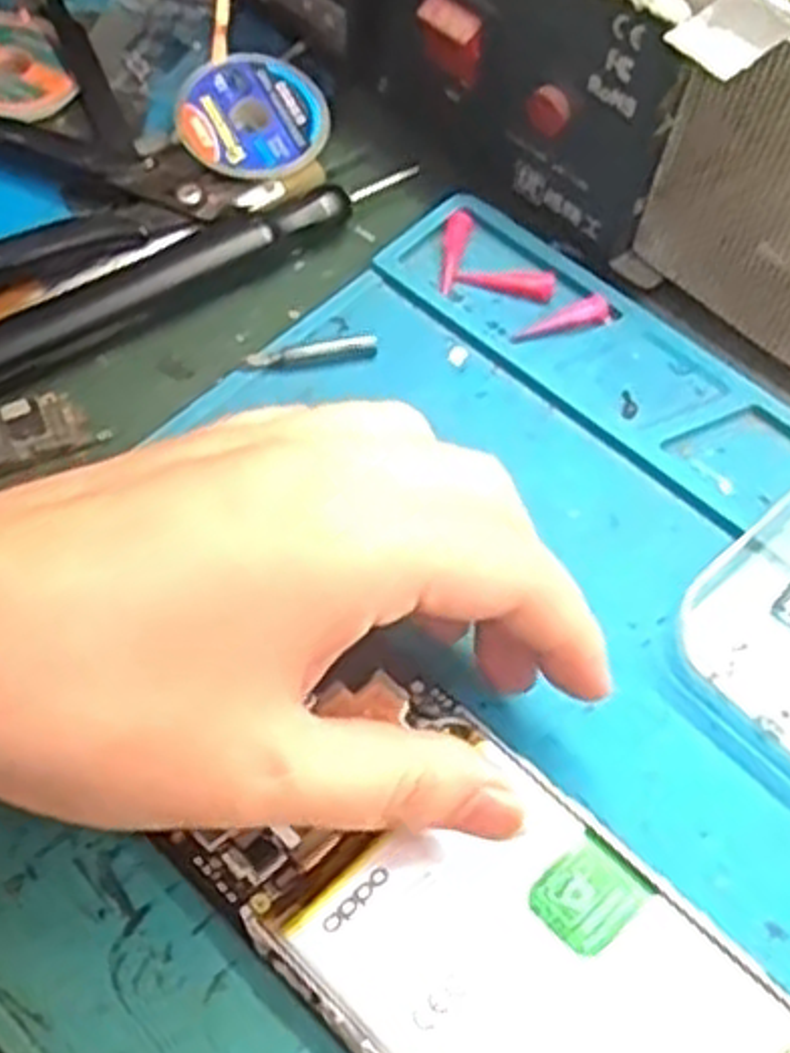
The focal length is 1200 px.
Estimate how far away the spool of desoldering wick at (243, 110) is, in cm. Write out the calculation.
Edge pixels: (173, 119), (331, 119)
True size ~ 4.8 cm
Apparent size = 331 - 173 = 158 px
Distance from the camera = focal length * true size / apparent size = 1200 * 4.8 / 158 = 36.5 cm
